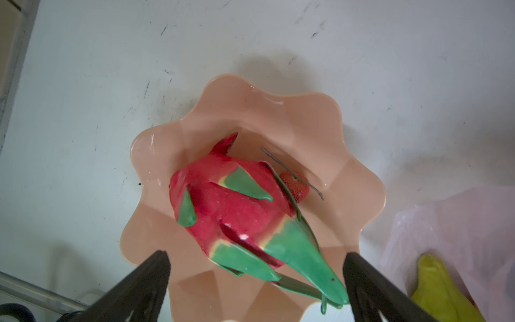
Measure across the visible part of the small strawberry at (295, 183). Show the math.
Actual size ≈ 3.3 cm
Edge pixels: (287, 171), (305, 197)
Size in pixels = √((305 - 287)² + (197 - 171)²) = 32 px
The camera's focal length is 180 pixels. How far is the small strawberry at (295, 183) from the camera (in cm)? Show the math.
Depth = focal length · actual size / size in pixels = 180 · 3.3 / 32 = 18.6 cm
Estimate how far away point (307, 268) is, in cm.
13.9
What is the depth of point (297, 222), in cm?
15.1
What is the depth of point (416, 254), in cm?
24.3
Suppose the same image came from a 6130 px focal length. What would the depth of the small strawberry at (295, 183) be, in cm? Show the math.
Depth = focal length · actual size / size in pixels = 6130 · 3.3 / 32 = 632.2 cm
